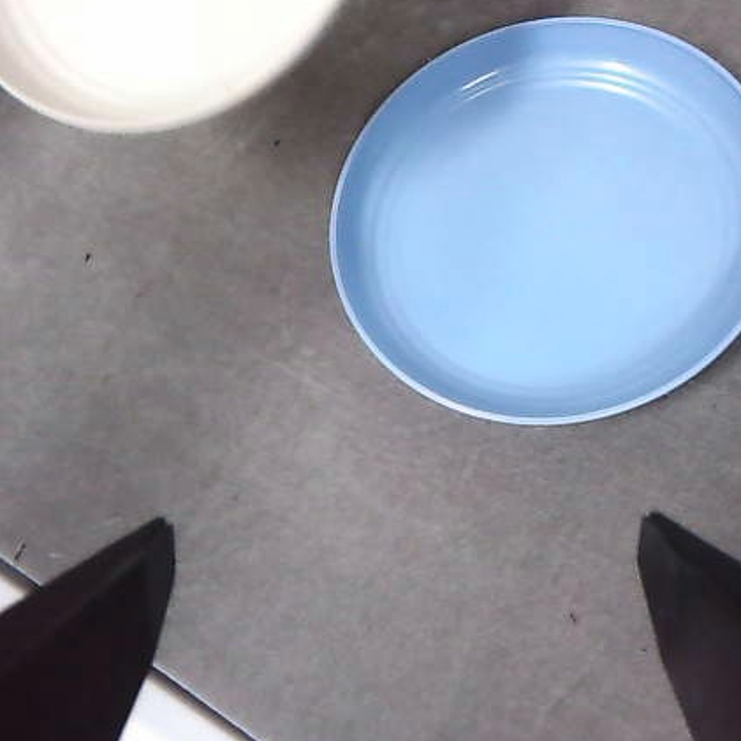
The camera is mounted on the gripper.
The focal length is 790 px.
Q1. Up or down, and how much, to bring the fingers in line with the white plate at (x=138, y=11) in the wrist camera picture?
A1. 86 mm up

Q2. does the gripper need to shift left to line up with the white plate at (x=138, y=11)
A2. yes

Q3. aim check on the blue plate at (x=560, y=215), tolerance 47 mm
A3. no

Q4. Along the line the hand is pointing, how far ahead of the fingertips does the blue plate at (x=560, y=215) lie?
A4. ~266 mm

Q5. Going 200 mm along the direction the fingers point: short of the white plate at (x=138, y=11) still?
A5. yes

